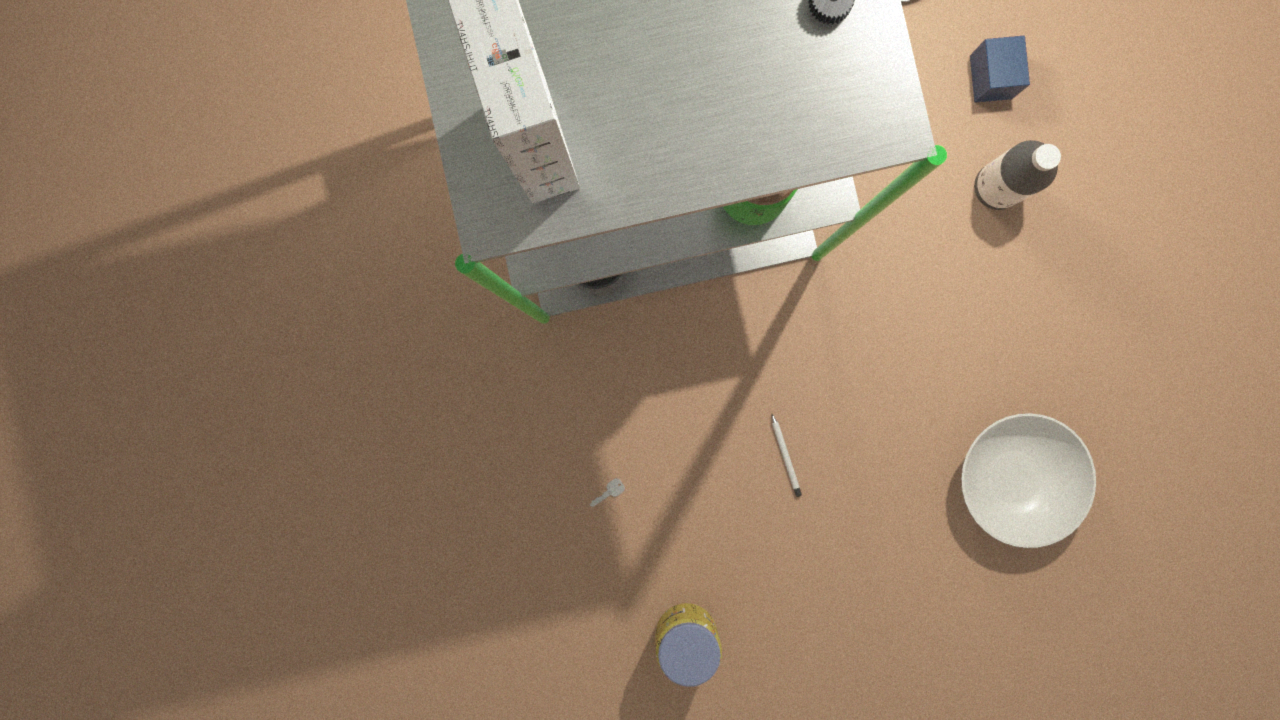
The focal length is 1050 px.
Seen from the camera, the bowl at (1028, 480) lies at a depth of 1.43 metres.
A straight line from the bowl at (1028, 480) to point (264, 199) would be 1.12 metres long.
From the camera's viewpoint, the closer of point (556, 267) and the jar at (688, 645) is point (556, 267).
